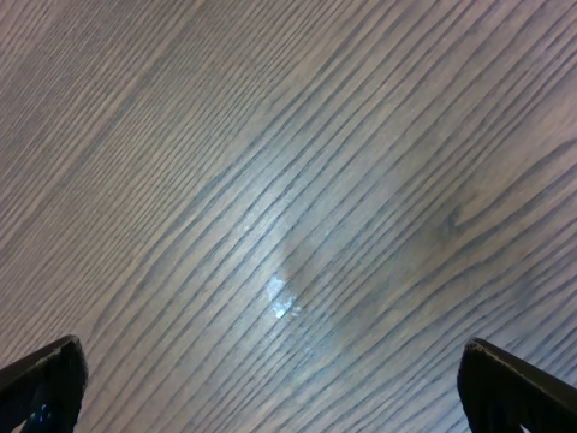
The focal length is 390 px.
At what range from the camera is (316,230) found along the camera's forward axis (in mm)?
232

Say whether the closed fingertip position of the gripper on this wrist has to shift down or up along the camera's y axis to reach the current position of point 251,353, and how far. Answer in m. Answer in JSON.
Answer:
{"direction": "down", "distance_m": 0.049}

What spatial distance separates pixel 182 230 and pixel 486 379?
0.20 m

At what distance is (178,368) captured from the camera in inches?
9.76

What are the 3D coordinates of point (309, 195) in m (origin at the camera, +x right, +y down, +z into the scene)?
(0.012, -0.013, 0.233)

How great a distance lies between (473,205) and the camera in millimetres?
217

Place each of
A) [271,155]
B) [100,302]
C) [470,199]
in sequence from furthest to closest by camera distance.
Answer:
[100,302] > [271,155] > [470,199]

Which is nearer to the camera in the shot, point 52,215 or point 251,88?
point 251,88

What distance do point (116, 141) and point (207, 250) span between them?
9.8cm

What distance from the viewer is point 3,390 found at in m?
0.07

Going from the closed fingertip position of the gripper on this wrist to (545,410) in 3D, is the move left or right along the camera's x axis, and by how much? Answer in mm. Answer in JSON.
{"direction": "right", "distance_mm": 49}

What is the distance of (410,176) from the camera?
223 mm

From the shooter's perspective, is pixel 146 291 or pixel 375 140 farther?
pixel 146 291

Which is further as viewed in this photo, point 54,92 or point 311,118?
point 54,92

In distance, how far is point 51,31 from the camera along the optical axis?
26.7 centimetres

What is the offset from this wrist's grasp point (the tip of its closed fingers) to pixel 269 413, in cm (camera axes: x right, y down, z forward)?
(-0.7, 8.5, 14.1)

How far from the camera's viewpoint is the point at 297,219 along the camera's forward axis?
9.22 inches

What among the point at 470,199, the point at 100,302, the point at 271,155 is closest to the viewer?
the point at 470,199

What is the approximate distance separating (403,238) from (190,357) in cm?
15.1

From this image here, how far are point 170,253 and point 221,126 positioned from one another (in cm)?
8.7

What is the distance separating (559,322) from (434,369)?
0.07 m

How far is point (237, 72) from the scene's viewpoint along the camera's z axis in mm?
242

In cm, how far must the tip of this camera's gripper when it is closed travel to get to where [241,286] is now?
14.8

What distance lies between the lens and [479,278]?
216 mm

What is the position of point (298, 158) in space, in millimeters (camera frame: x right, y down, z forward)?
(6, -35, 234)

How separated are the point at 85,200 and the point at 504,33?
0.28 m

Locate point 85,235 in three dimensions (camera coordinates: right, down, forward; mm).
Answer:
(-139, 13, 261)
